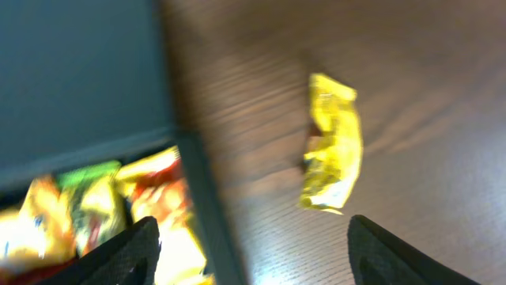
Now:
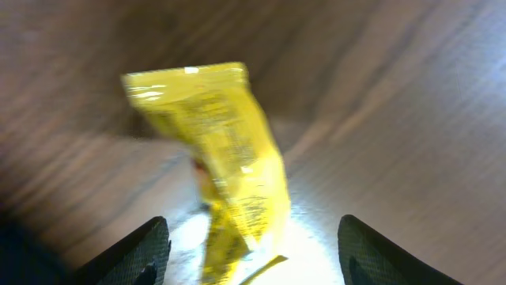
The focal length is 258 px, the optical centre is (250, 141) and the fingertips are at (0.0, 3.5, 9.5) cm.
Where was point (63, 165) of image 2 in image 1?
[237, 110]
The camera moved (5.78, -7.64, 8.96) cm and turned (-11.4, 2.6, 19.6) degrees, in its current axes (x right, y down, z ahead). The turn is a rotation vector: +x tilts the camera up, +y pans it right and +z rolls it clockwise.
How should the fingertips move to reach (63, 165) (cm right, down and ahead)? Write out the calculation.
Match in image 1: (237, 110)
Lens distortion: small
Without the rotation = (237, 110) rotated by (11.4, -2.6, -19.6) degrees = (205, 65)
Disparity in x = 205 - 63 = 142 px
Pixels from centre = 205 - 250 = -45 px
Depth = (focal length × move right - pixels from centre × move ahead) / disparity = (258 × 5.78 - (-45) × 8.96) / 142 = (1491.24 - (-403.2)) / 142 = 1894.44 / 142 = 13.3 cm
Right of the camera ≈ -9.8 cm
Down from the camera ≈ 1.3 cm
From the fingertips = (right, down, depth) - fingertips = (-9.8, 1.3, 13.3) - (0.0, 3.5, 9.5) = (-9.8, -2.2, 3.8) cm
Between the fingers? no
